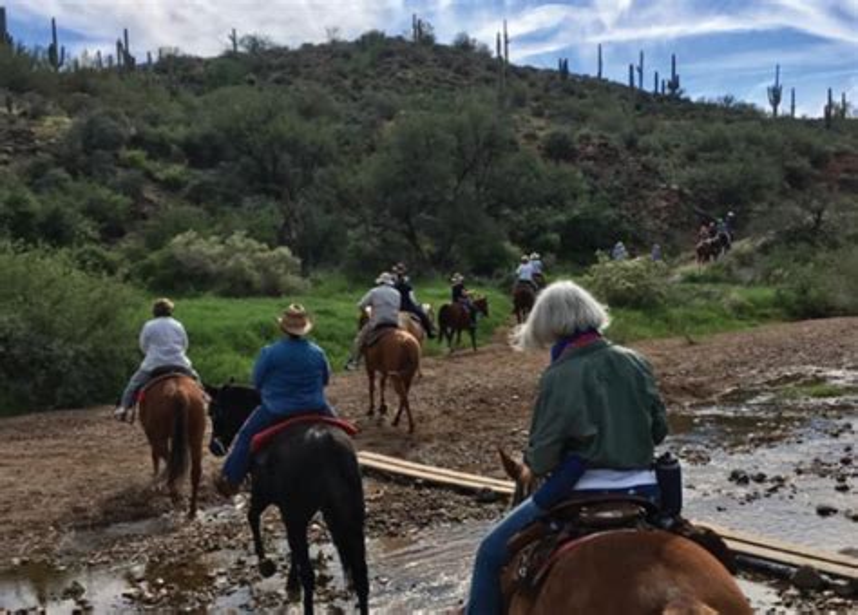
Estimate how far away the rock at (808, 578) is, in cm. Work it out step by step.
Edges: (790, 580), (825, 580)
True size ≈ 28.8 cm
Apparent size = 825 - 790 = 35 px
Focal length ≈ 1040 px
Depth = focal length × true size / apparent size = 1040 × 28.8 / 35 = 855.8 cm
